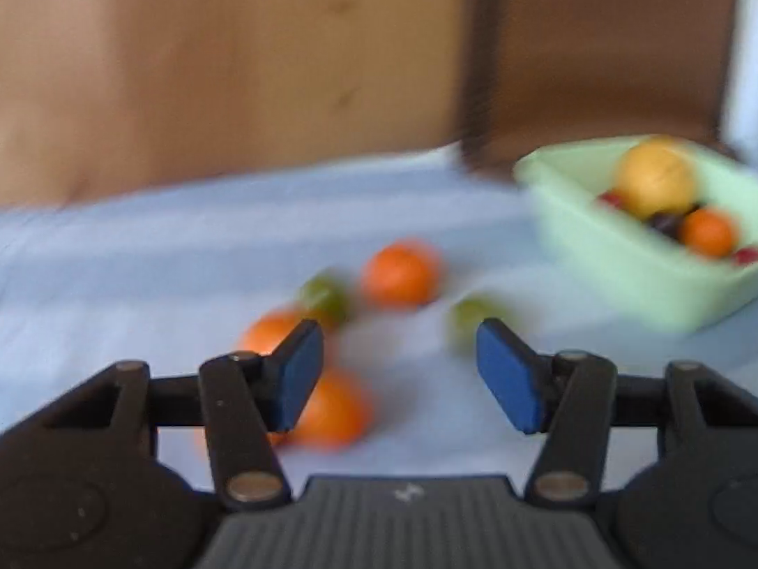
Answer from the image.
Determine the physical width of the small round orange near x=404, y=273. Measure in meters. 0.041 m
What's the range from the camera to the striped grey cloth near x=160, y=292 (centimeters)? 27.1 cm
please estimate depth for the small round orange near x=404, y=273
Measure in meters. 0.262 m
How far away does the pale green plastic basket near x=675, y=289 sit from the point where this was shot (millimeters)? 235 mm
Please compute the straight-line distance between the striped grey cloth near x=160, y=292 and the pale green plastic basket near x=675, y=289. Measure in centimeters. 27.8 cm
